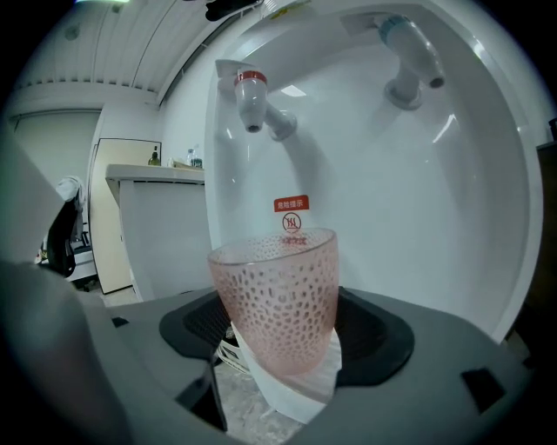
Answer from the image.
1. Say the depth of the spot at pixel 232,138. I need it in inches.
5.1 inches
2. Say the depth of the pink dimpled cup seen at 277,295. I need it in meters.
0.051 meters
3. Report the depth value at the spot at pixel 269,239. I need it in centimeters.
10.5 centimeters
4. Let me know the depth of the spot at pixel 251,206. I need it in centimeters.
13.0 centimeters
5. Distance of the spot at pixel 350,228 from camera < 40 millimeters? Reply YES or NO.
NO
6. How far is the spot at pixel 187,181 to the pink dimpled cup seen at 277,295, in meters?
0.612 meters
